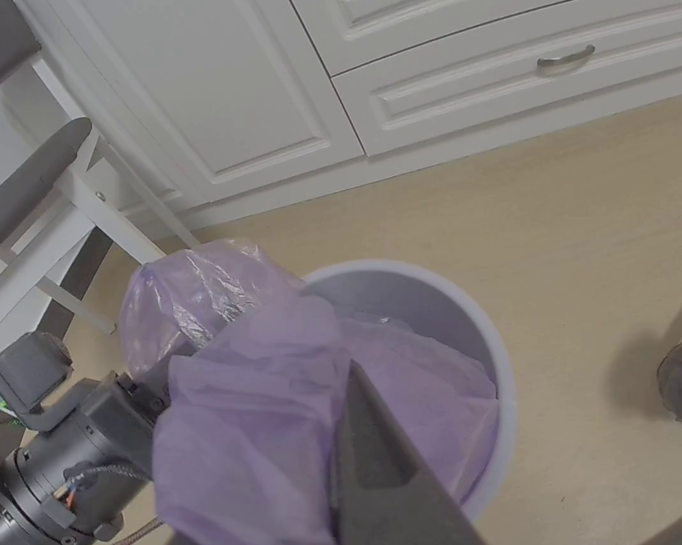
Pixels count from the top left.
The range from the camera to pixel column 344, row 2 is 37.1 cm.
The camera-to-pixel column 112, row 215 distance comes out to 31.9 cm.
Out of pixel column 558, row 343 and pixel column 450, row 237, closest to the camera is pixel column 558, row 343.
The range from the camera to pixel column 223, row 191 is 71.7 cm.
